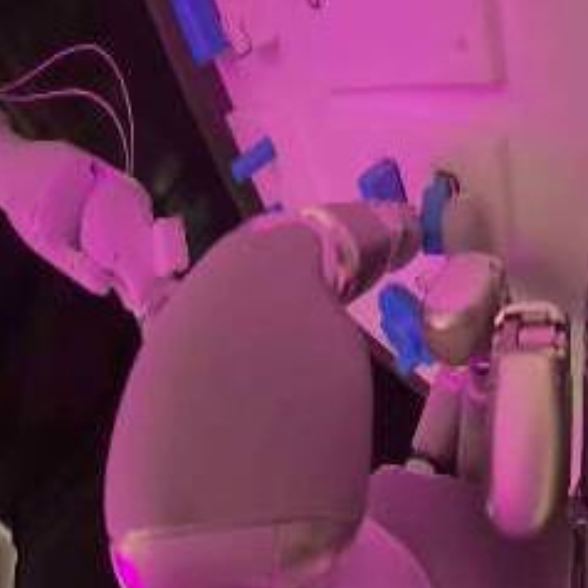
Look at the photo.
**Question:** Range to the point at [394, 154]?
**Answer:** Roughly 14.9 cm.

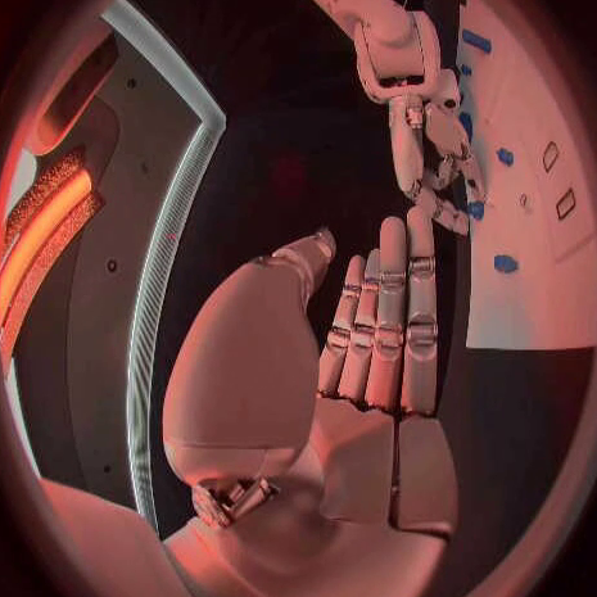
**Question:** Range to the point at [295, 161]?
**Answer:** Roughly 86.5 cm.

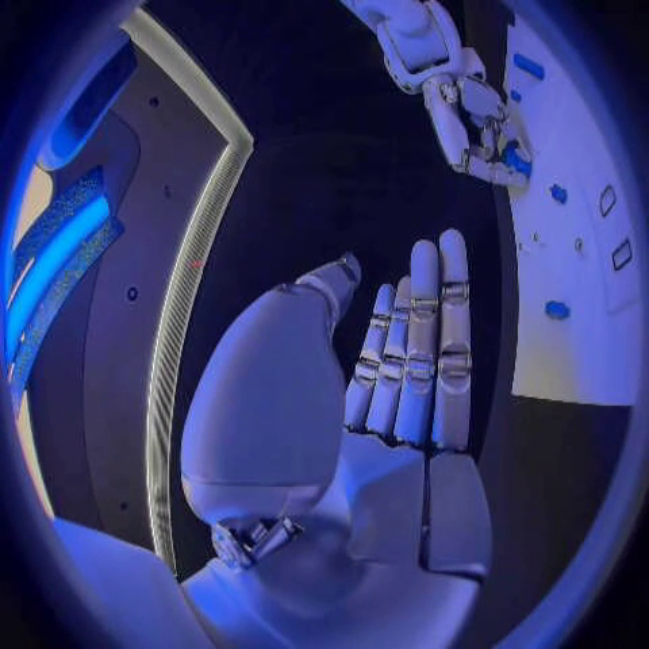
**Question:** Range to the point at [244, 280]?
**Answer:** Roughly 100.5 cm.

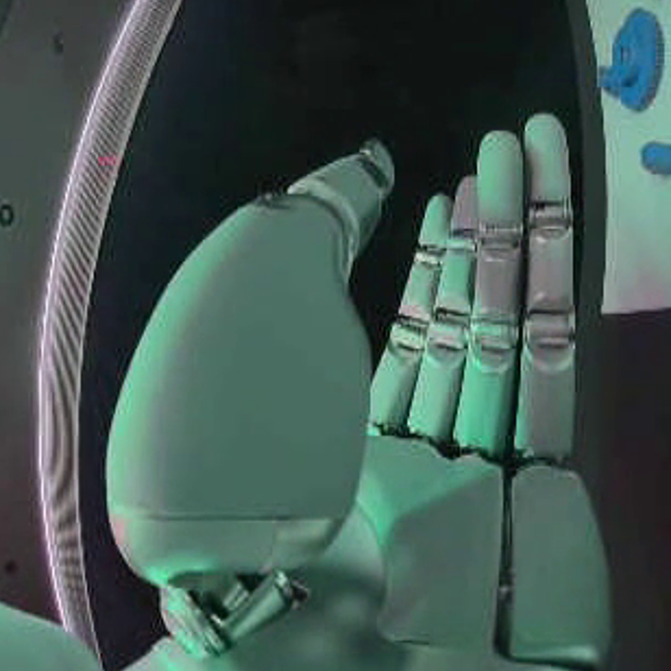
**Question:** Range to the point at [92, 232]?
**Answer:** Roughly 107.7 cm.

